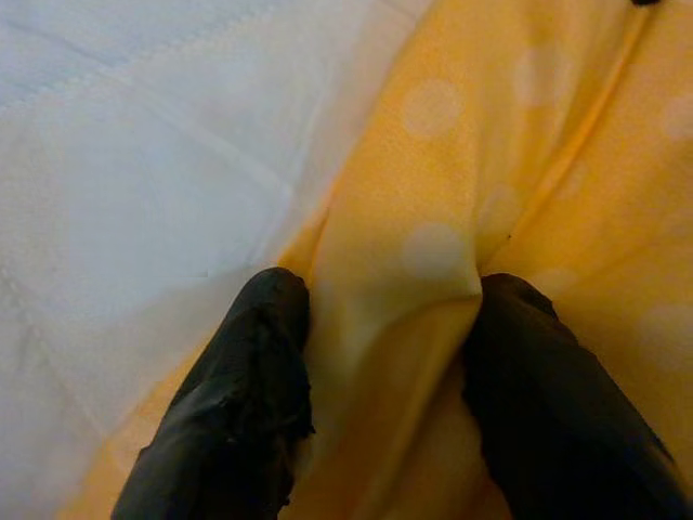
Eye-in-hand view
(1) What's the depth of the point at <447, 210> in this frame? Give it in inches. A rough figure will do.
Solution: Close to 3 inches.
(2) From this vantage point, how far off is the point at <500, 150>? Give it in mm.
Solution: Roughly 81 millimetres.
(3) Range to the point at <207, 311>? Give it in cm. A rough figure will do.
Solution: It's 10 centimetres away.
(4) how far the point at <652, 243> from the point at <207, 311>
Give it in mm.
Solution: Around 94 millimetres, point to point.
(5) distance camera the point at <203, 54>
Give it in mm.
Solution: That's 96 millimetres.
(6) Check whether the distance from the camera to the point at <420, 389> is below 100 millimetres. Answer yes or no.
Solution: yes
